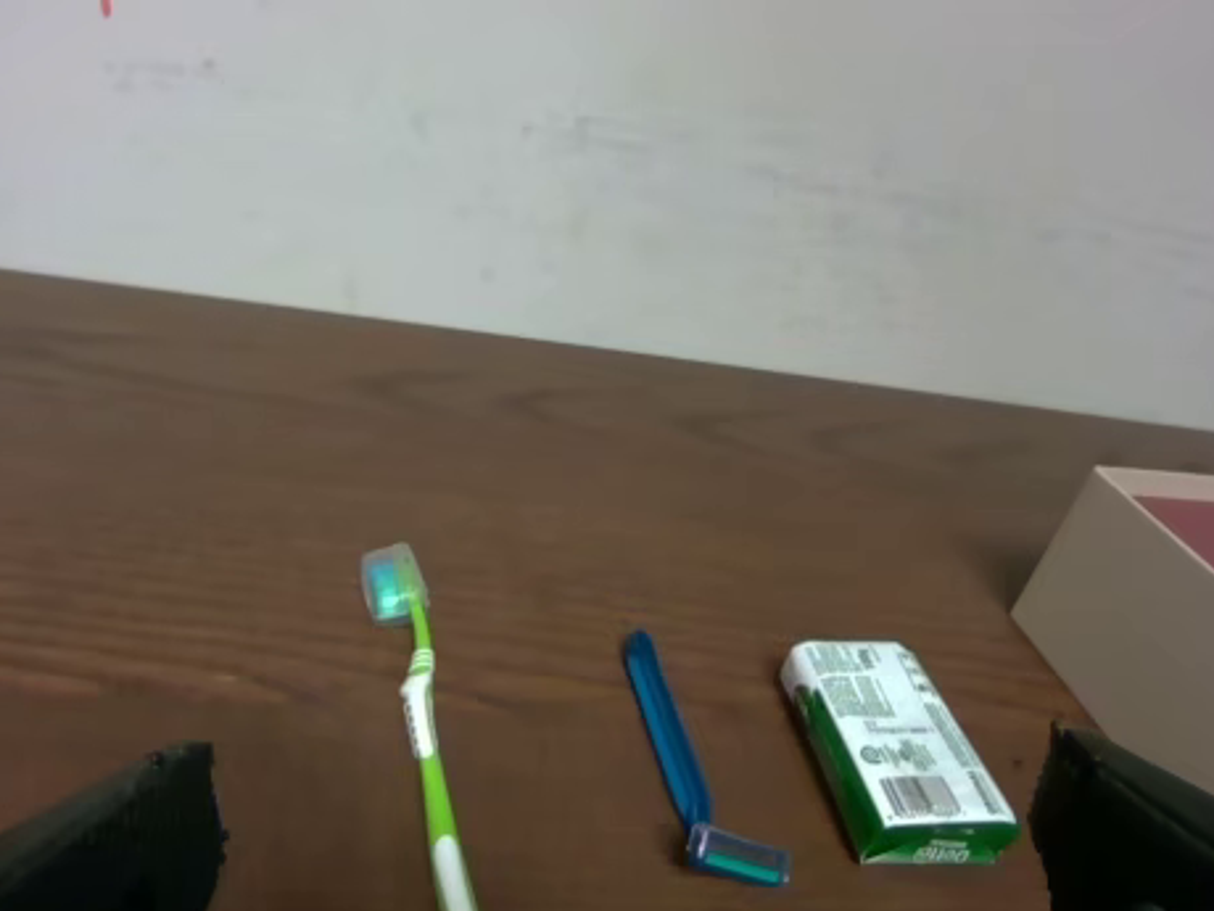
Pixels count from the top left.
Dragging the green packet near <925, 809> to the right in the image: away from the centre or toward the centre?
away from the centre
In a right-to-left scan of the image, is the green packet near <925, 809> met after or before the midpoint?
before
